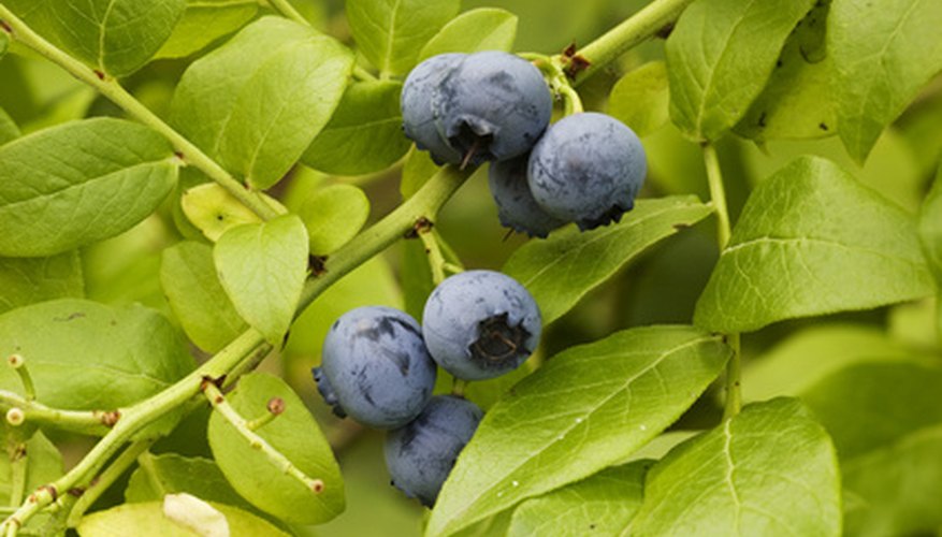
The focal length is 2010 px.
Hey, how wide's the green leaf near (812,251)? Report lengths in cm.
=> 1.4 centimeters.
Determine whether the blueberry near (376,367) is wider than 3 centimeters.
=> No.
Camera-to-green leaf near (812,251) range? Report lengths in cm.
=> 18.9 centimeters.
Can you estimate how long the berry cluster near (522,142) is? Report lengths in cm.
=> 2.5 centimeters.
